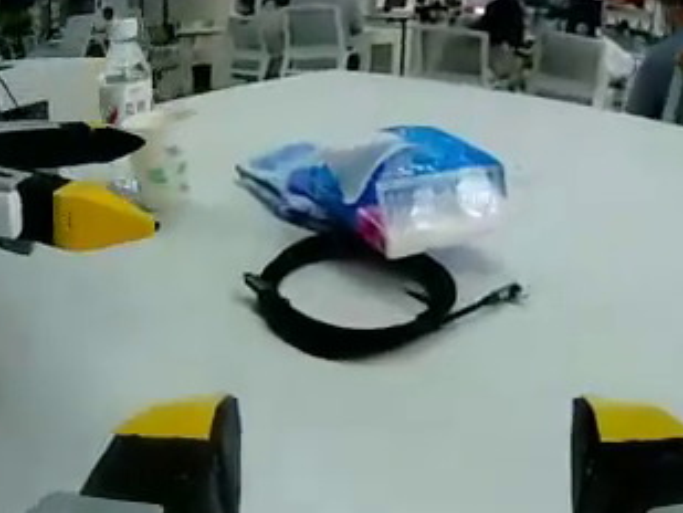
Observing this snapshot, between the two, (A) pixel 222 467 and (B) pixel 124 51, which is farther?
(B) pixel 124 51

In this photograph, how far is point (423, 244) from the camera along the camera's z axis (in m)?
0.300

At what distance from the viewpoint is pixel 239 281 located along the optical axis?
32.5 centimetres

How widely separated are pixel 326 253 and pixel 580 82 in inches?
106.82

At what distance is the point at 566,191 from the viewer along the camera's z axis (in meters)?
0.474

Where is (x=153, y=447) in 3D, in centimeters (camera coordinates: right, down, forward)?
(-4.0, 4.1, 8.7)

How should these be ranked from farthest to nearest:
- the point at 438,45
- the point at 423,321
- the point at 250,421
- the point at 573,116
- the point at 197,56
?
the point at 197,56
the point at 438,45
the point at 573,116
the point at 423,321
the point at 250,421

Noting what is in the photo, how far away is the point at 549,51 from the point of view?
2478mm

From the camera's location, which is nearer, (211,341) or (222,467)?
(222,467)

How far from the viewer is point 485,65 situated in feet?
7.808

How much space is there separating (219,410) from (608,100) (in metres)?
3.133

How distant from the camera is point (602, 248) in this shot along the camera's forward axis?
0.360m

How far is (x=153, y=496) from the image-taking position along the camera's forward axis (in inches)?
2.83

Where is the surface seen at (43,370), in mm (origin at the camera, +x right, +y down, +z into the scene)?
(-179, 73, 233)

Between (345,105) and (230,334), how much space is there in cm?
65.5

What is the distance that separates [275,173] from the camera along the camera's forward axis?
0.479 metres

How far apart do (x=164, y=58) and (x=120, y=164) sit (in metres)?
4.936

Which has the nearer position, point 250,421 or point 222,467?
point 222,467

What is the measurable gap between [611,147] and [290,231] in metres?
0.548

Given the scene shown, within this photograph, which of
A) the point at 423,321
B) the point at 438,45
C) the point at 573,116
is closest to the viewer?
the point at 423,321

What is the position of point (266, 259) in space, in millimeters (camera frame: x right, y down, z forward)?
(-57, 3, 354)

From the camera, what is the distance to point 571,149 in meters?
0.617

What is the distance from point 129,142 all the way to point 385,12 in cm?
393.0
